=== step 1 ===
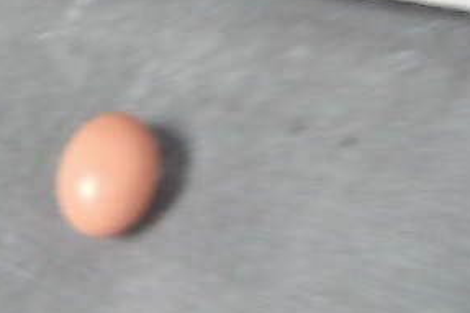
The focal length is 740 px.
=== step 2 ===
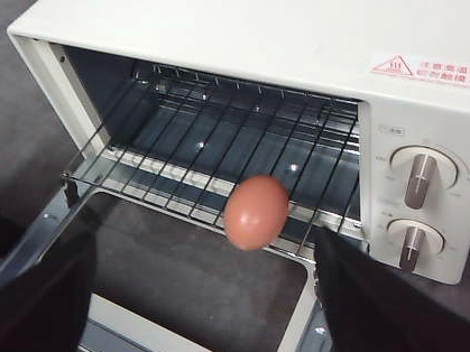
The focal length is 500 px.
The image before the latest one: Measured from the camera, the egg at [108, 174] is 12.5 in away.
